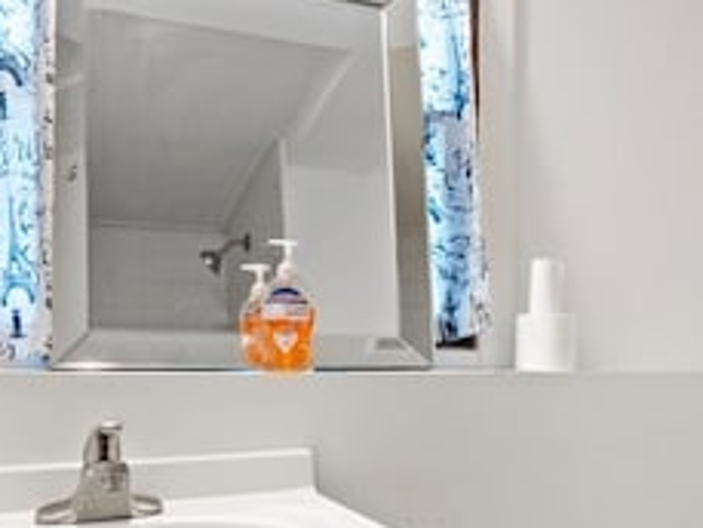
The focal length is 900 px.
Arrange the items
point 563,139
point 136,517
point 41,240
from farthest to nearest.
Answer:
point 563,139
point 41,240
point 136,517

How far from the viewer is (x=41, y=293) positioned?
1.48 m

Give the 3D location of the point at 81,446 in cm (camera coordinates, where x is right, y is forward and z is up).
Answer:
(-39, 136, -27)

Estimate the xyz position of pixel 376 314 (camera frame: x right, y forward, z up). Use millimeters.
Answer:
(52, 1646, -97)

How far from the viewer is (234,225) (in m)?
1.58

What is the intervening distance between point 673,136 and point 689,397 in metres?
0.61

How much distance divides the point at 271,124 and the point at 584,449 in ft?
2.67

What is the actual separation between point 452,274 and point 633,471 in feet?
1.68

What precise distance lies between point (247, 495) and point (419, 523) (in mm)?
305

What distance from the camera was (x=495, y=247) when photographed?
178cm

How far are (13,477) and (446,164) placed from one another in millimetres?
928

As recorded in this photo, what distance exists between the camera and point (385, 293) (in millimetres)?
1660

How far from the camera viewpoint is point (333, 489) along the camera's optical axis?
1446 mm

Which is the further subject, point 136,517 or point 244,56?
point 244,56

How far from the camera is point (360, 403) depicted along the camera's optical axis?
1.47 metres

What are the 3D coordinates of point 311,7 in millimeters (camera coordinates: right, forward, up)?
(-60, 1696, 453)

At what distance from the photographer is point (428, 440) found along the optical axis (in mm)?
1504

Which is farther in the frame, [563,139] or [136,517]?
[563,139]

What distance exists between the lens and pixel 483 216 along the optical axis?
1768 mm

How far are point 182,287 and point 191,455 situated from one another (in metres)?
0.30

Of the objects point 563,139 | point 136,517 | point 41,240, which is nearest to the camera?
point 136,517

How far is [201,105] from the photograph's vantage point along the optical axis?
1.61 meters

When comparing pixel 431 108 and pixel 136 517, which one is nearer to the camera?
pixel 136 517
